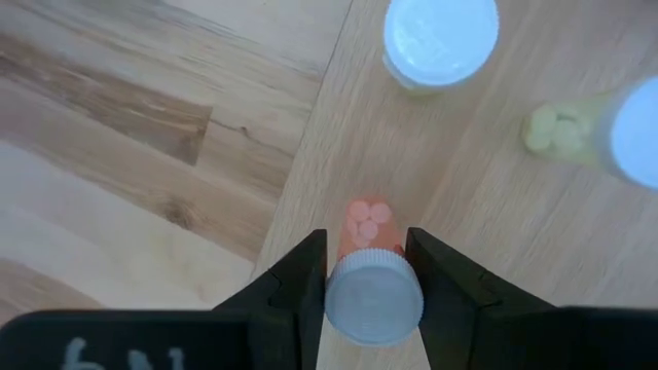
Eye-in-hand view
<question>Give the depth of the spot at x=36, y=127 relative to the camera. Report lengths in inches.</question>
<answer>around 9.1 in</answer>
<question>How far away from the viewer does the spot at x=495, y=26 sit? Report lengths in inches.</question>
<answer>around 2.9 in</answer>
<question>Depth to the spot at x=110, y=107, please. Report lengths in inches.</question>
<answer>around 8.6 in</answer>
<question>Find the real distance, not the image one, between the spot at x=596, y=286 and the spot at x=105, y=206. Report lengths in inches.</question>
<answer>around 11.3 in</answer>
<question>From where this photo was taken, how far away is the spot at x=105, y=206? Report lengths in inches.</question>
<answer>around 9.2 in</answer>
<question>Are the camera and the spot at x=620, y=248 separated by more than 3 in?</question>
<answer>yes</answer>
